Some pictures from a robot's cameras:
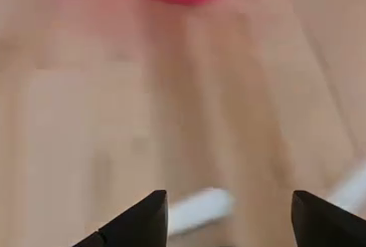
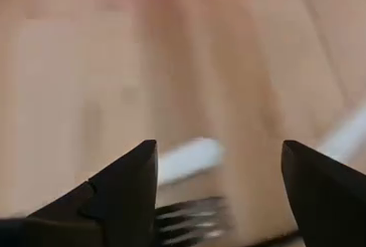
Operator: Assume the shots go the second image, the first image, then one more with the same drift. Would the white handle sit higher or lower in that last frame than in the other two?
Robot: lower
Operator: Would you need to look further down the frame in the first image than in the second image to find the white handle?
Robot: yes
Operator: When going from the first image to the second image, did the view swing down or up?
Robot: down
